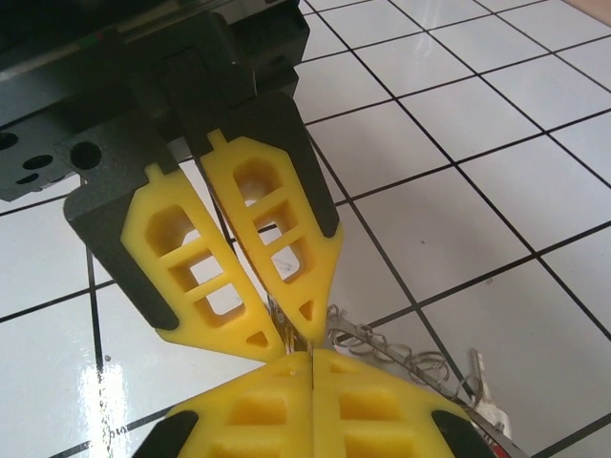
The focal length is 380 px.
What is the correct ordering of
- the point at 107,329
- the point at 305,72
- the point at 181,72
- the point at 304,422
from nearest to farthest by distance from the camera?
the point at 304,422 → the point at 181,72 → the point at 107,329 → the point at 305,72

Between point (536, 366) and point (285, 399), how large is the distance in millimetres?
217

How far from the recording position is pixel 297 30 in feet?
0.376

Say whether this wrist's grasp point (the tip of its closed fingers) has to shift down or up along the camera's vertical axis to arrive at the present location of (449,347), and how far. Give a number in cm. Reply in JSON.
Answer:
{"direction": "down", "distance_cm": 3.7}

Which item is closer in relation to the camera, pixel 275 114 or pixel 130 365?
pixel 275 114

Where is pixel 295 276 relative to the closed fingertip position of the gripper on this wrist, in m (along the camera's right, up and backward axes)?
(-0.005, 0.022, -0.012)

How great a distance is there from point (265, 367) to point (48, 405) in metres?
0.211

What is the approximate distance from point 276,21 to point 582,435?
0.829ft

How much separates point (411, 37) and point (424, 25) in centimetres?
3.5

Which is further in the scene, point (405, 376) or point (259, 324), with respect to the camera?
point (405, 376)

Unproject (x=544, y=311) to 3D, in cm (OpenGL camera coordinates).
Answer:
(15.7, -5.1, -24.4)

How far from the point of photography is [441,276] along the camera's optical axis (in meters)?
0.261

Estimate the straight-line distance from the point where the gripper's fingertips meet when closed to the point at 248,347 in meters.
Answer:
0.019

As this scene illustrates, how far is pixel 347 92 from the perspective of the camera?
0.384 m

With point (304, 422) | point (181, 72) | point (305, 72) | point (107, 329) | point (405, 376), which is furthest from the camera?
point (305, 72)

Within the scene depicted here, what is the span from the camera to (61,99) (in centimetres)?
7.7

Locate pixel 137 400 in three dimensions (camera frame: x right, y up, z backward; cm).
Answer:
(-9.8, -9.8, -21.9)

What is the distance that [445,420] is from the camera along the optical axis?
6.0 cm

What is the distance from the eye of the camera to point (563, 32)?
17.27 inches

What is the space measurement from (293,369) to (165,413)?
173mm

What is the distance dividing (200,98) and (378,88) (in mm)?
337

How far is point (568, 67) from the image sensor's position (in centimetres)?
39.9

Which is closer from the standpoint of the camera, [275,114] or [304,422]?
[304,422]

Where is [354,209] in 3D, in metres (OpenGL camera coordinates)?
(0.039, 0.019, -0.297)

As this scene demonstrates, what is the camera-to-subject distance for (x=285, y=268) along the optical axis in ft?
0.877

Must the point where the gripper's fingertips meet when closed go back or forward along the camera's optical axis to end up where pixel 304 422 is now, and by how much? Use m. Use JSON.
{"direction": "back", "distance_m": 0.032}

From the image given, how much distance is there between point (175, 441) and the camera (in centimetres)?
5.7
